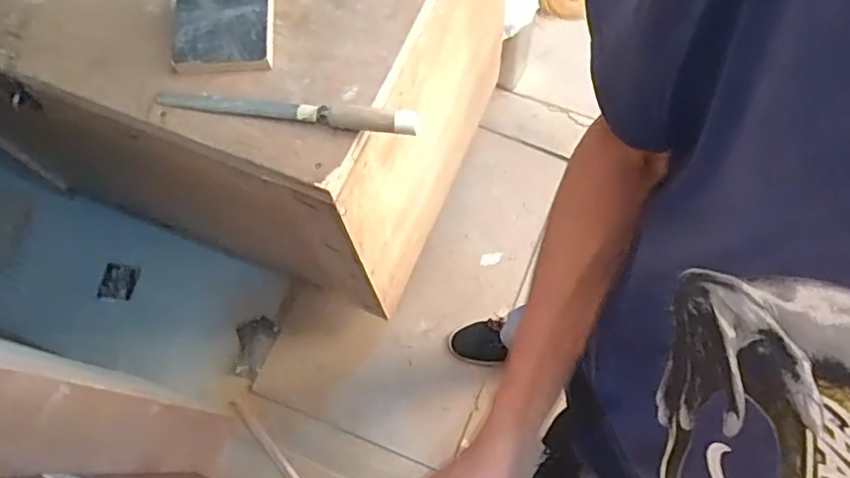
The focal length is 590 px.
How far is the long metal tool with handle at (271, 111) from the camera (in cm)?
71.1
